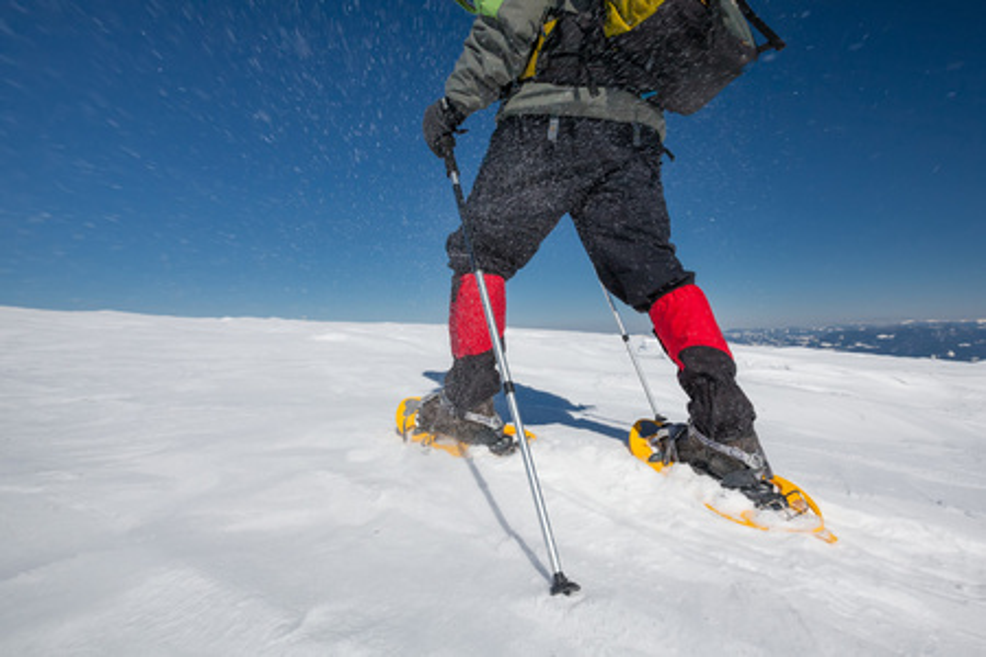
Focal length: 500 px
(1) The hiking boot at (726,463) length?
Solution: 26.8 centimetres, roughly.
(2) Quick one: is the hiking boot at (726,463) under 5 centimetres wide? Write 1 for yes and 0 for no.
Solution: 0
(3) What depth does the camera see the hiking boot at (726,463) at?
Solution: Depth: 98.2 centimetres.
